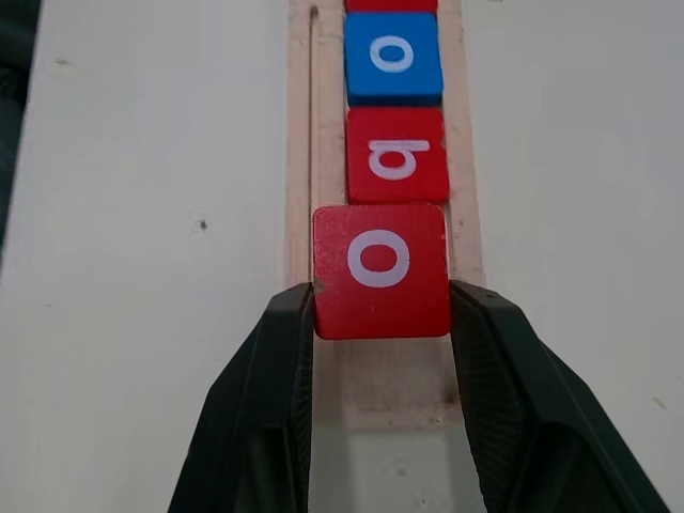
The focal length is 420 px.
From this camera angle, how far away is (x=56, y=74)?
140mm

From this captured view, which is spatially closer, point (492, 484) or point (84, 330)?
point (492, 484)

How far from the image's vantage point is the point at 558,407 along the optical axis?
0.060 meters

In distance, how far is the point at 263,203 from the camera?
134 millimetres

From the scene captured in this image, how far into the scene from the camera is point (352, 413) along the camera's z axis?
0.117 meters

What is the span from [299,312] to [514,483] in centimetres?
4.6

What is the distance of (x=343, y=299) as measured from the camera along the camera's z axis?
0.303ft

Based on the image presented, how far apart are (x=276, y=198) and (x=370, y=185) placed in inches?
1.23

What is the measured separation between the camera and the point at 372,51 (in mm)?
129

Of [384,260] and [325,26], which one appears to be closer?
[384,260]

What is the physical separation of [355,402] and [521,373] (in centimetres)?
6.2

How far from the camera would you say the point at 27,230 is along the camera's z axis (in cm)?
13.0

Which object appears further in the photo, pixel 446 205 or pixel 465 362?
pixel 446 205

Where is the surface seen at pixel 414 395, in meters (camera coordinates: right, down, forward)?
(0.022, 0.039, 0.117)

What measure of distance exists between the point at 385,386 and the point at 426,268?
0.042 meters

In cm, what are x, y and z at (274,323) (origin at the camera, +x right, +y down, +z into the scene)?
(-1.1, 1.2, 7.7)

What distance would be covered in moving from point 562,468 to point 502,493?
13mm

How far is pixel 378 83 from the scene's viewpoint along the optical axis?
0.416ft

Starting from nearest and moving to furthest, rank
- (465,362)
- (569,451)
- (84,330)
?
(569,451) < (465,362) < (84,330)

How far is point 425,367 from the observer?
11.7cm

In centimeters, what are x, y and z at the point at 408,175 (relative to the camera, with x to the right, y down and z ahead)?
(2.1, -2.4, 12.3)

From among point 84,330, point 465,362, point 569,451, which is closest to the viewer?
point 569,451

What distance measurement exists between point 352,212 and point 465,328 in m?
0.035
